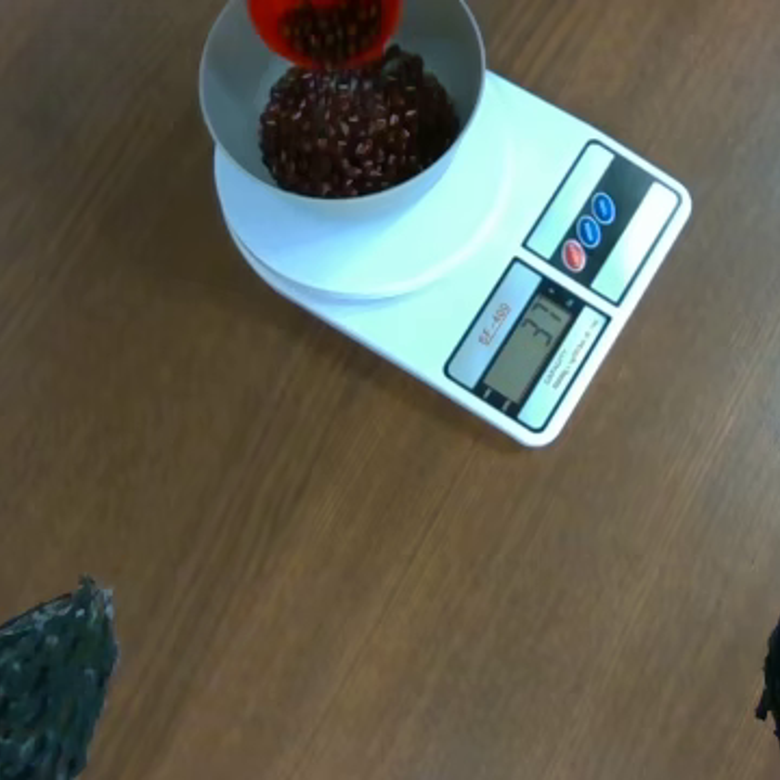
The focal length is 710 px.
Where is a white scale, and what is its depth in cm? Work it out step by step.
Position in the image: (486, 282)
Edges: (357, 341), (515, 87)
Size in pixels = √((515 - 357)² + (341 - 87)²) = 299 px
Real size ≈ 15.2 cm
Depth = focal length · real size / size in pixels = 710 · 15.2 / 299 = 36.1 cm
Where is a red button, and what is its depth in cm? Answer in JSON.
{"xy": [573, 252], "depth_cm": 34.3}
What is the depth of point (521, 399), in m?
0.332
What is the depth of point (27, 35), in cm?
40.3
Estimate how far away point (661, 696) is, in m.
0.322
